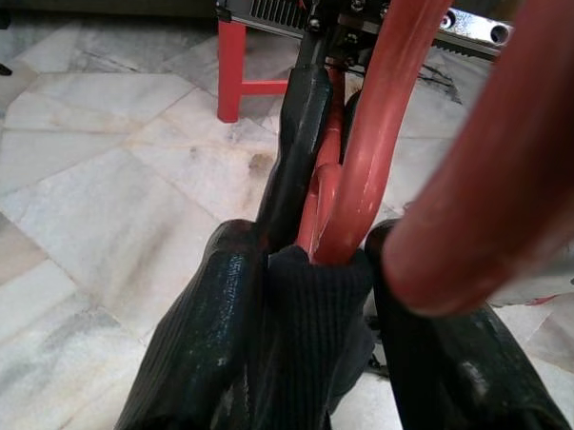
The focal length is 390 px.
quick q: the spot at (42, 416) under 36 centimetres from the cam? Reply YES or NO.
NO

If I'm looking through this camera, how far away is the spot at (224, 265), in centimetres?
About 7 centimetres

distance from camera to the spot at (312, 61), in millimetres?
About 137 millimetres

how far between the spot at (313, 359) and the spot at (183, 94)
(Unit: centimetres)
About 122 centimetres

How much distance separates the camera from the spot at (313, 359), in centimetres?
About 8 centimetres

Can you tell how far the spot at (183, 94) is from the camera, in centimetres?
About 118 centimetres

